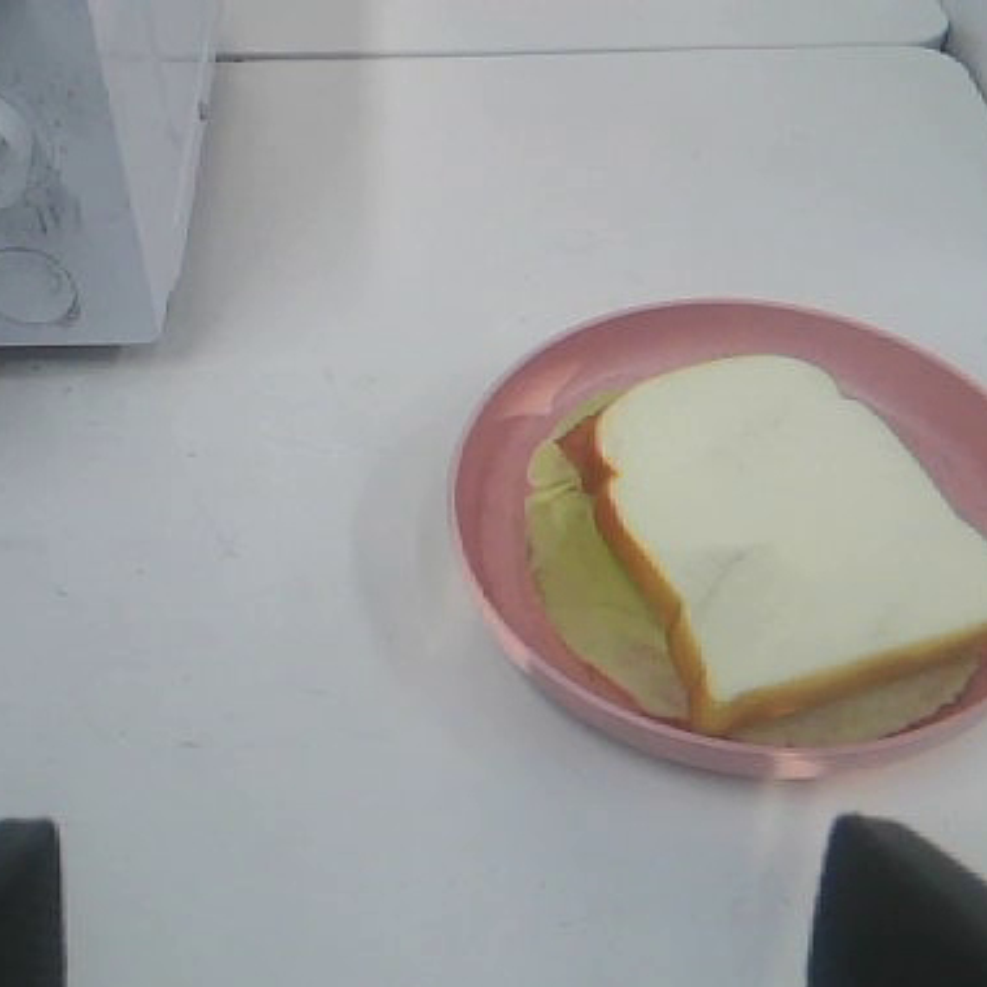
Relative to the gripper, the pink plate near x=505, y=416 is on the right.
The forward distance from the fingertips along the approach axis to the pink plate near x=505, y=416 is 14.7 inches.
